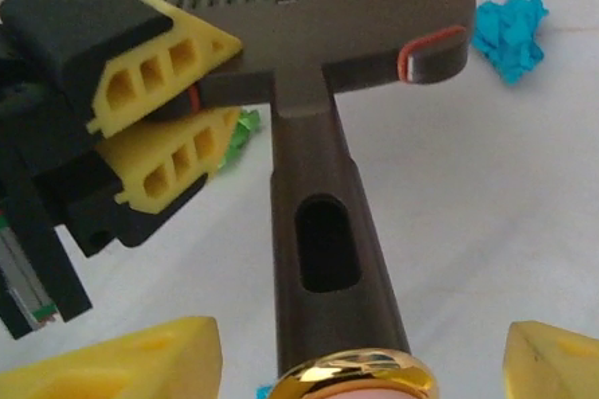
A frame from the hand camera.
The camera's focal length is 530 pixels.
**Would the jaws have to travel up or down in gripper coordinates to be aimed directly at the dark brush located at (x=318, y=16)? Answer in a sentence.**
It's up in the gripper's frame.

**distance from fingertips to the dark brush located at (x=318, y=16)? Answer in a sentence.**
I estimate 12.7 centimeters.

